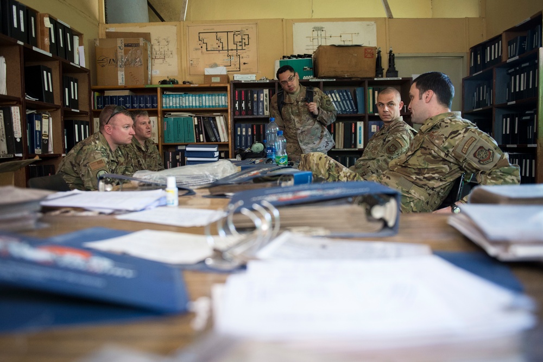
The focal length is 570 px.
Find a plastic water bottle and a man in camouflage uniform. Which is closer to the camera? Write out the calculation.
Plastic water bottle: at (271, 138), depth ≈ 444.8 cm
Man in camouflage uniform: at (431, 151), depth ≈ 248.8 cm
Comparison: 248.8 < 444.8
Closer to the camera: man in camouflage uniform
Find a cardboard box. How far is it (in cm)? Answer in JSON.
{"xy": [345, 61], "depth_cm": 441.8}
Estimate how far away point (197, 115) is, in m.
4.635
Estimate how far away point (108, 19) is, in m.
4.862
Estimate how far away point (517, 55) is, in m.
3.767
